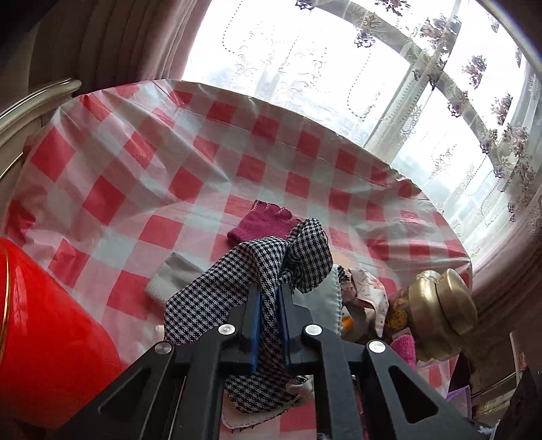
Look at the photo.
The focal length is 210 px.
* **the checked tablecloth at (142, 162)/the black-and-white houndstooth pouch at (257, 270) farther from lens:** The checked tablecloth
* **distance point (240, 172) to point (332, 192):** 9 in
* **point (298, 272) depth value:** 5 in
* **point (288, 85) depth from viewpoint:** 18 in
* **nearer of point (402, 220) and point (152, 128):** Point (152, 128)
